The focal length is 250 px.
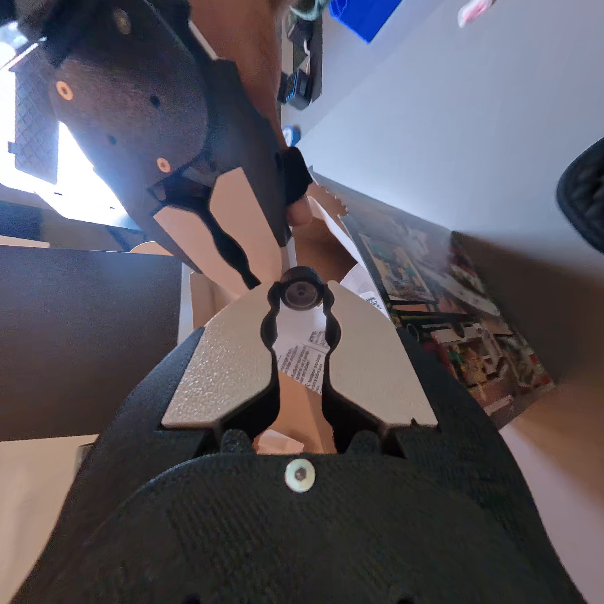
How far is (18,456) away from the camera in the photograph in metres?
3.095

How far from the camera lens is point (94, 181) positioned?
0.495 m

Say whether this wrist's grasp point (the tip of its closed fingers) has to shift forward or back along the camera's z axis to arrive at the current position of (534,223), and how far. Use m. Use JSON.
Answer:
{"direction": "forward", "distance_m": 0.146}

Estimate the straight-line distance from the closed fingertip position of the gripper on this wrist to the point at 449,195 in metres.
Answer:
0.339

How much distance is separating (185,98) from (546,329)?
0.377m

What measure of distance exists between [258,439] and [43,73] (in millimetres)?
217

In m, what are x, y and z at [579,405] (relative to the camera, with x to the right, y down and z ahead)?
(0.280, 0.105, 0.256)

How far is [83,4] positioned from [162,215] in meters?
0.072

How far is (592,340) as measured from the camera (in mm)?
251

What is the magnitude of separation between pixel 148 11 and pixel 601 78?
1.360 feet

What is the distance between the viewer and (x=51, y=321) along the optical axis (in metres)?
0.385

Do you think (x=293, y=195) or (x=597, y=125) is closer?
(x=293, y=195)

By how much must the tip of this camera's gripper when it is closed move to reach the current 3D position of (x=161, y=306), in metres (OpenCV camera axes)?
(-0.233, 0.017, 0.276)

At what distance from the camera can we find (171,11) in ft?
0.271

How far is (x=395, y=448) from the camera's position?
0.061m

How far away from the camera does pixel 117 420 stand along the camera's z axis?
63 millimetres

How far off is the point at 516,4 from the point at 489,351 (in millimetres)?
439

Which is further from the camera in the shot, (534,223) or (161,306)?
(161,306)

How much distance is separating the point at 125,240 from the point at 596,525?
3.585m

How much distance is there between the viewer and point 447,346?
0.549ft

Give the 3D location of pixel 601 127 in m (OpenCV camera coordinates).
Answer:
(0.300, -0.175, 0.254)

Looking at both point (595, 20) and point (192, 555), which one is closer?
point (192, 555)

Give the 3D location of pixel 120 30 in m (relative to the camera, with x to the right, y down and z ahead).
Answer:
(-0.060, -0.089, 0.083)

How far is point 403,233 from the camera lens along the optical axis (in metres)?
0.236

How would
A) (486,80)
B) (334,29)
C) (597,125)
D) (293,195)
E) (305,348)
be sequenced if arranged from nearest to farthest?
(293,195) → (305,348) → (597,125) → (486,80) → (334,29)

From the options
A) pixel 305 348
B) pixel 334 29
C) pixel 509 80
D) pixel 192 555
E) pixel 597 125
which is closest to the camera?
pixel 192 555

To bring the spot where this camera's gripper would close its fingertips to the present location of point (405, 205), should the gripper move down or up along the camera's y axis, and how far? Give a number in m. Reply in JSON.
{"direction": "up", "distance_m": 0.151}
